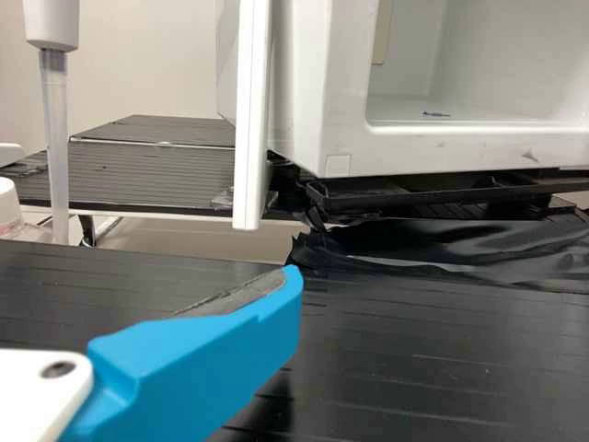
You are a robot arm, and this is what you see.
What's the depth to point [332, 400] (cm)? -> 17.2 centimeters.
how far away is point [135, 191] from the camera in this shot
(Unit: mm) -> 400 millimeters.
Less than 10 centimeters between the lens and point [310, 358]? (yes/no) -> No.
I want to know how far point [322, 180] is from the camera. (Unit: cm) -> 31.0 centimeters.
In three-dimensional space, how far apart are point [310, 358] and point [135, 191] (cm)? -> 27.7 centimeters.
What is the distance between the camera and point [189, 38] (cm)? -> 93.9 centimeters.
